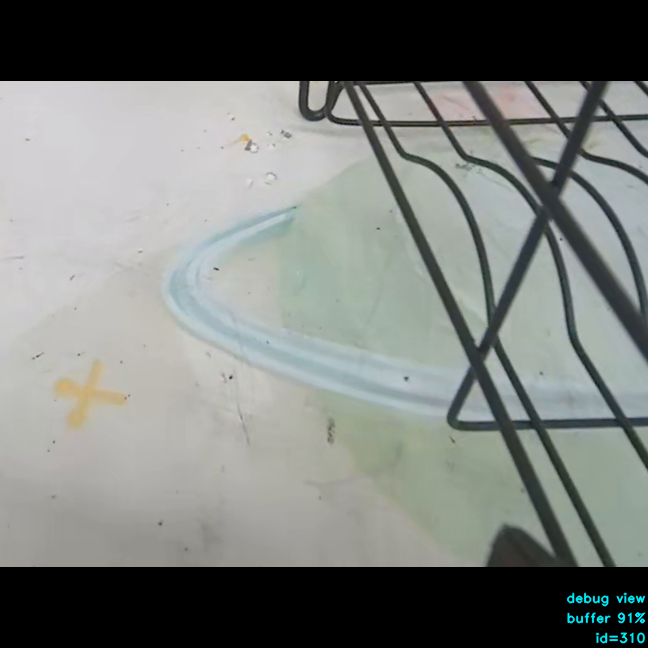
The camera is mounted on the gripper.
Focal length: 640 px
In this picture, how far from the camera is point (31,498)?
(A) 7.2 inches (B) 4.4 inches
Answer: (A)
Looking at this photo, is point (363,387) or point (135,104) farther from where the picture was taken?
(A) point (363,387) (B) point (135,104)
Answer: (B)
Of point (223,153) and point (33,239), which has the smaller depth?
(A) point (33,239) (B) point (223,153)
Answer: (A)
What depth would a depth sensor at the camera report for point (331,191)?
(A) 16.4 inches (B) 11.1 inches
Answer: (B)
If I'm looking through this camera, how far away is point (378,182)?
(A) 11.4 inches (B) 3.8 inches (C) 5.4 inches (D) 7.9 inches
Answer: (A)
